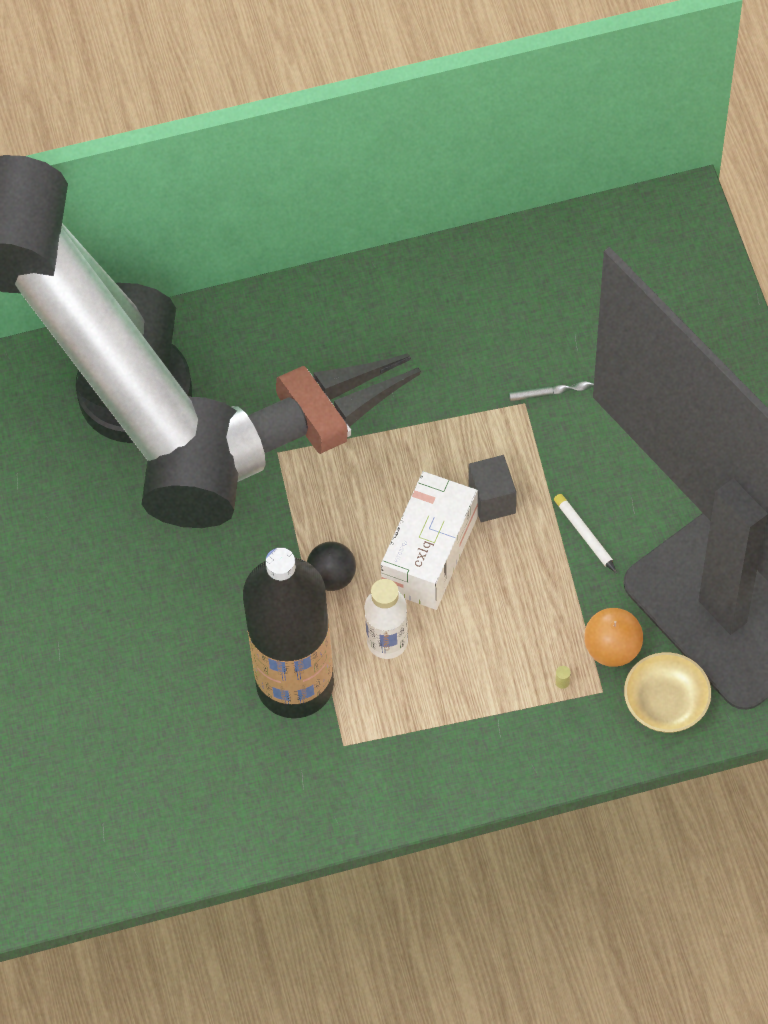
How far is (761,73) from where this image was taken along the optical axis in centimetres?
472.3

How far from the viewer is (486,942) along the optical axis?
409.5 centimetres

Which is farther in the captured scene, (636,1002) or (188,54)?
(188,54)

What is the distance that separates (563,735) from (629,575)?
20.9 cm

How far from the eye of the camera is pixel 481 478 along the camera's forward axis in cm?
351.4

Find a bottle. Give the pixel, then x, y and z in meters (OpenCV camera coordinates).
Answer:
[289,635], at (-0.100, 0.131, 3.249)

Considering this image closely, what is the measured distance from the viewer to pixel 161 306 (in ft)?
11.576

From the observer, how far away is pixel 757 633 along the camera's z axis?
136.54 inches

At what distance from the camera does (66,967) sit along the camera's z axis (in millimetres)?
4093

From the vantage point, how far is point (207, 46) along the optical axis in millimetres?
4770

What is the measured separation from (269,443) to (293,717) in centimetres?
30.8

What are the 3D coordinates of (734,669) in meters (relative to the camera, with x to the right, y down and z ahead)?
(0.393, 0.177, 3.449)

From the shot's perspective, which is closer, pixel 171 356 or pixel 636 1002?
pixel 171 356

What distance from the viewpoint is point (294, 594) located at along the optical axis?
3215mm

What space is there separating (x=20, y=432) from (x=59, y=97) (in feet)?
4.072

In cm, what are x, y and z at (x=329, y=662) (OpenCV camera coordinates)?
(-6.0, 16.6, 338.6)

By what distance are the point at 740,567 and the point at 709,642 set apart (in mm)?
171
